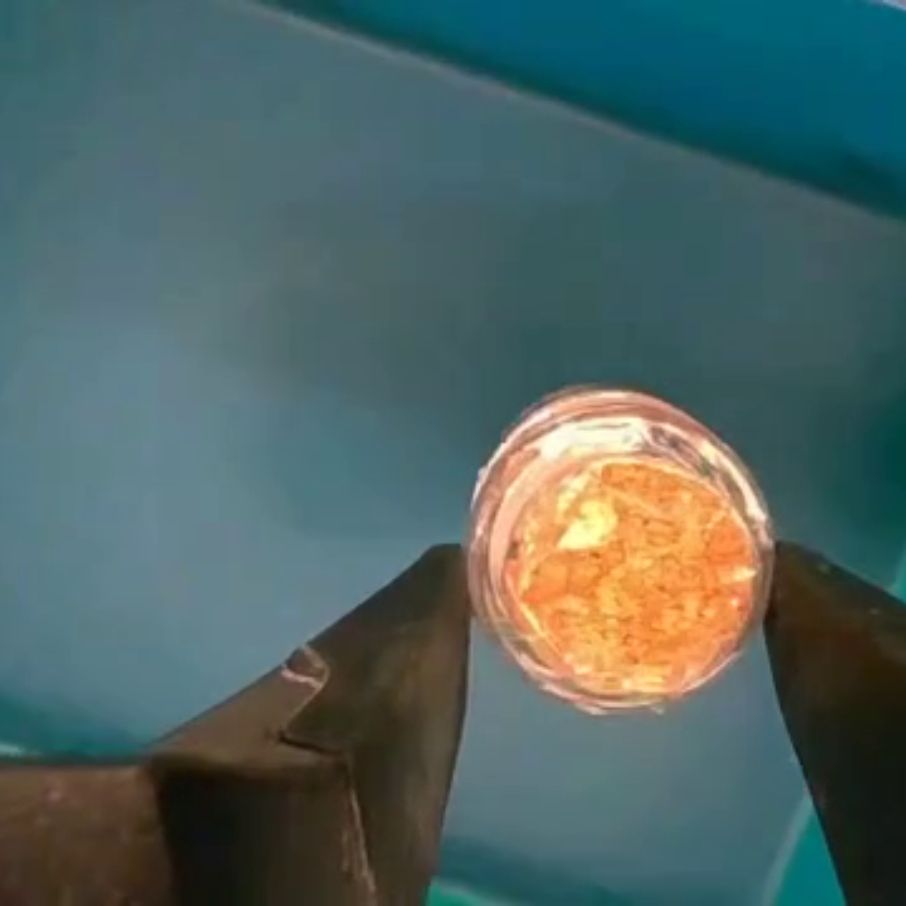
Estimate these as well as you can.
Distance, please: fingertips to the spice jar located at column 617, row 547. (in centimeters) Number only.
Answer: 0.9
